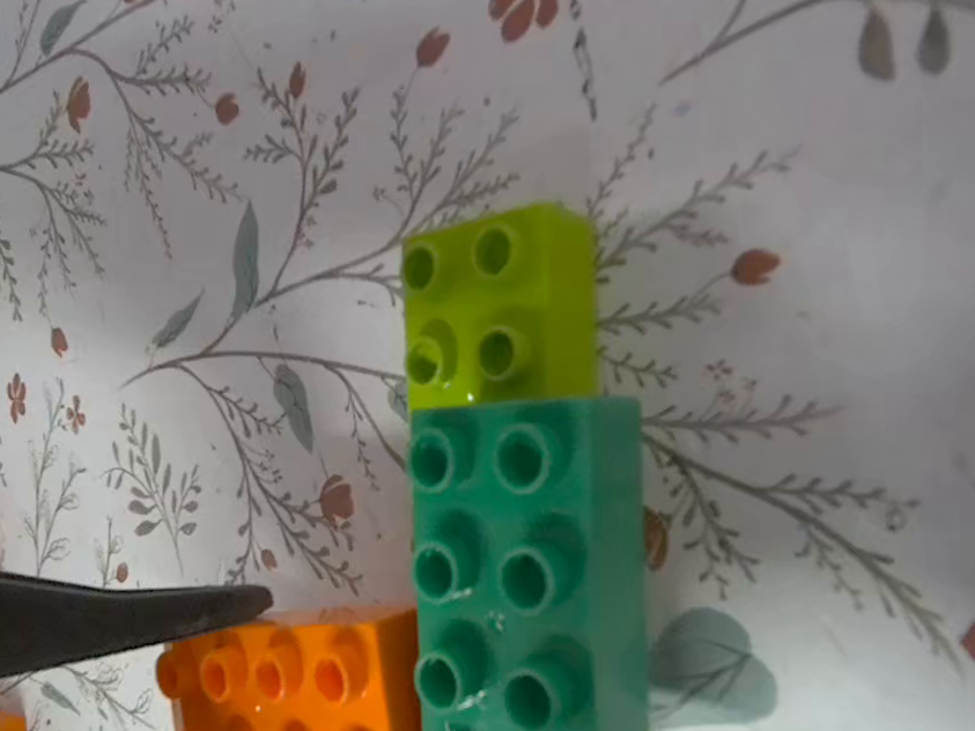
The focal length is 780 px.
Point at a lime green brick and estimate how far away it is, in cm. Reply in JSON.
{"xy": [500, 280], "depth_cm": 13.0}
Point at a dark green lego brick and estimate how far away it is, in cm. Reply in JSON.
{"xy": [523, 473], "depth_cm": 11.5}
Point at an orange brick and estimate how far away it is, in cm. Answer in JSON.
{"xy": [292, 694], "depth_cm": 14.1}
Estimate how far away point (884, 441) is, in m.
0.118
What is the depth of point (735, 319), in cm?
13.1
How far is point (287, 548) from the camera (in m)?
0.206
